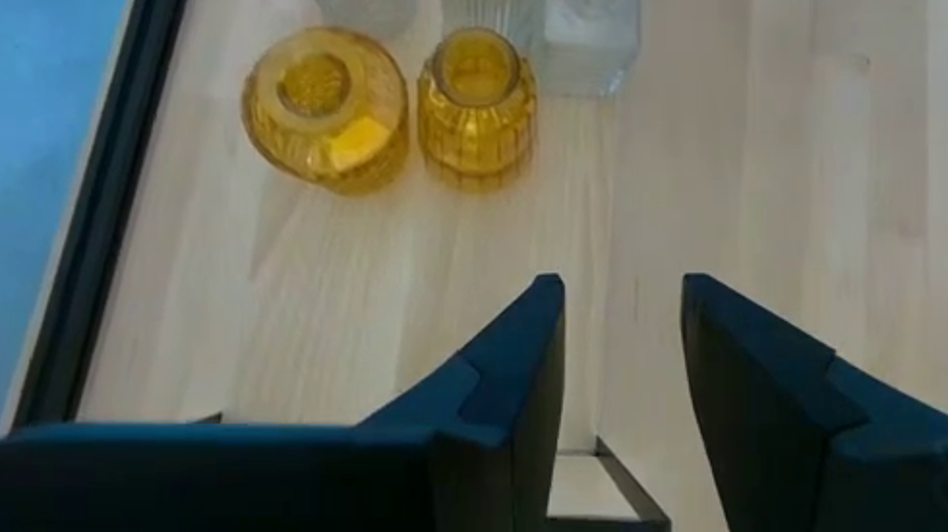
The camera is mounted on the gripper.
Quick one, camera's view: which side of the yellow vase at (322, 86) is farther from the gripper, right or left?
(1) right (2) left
(2) left
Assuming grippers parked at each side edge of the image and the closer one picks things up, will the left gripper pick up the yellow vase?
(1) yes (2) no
(1) yes
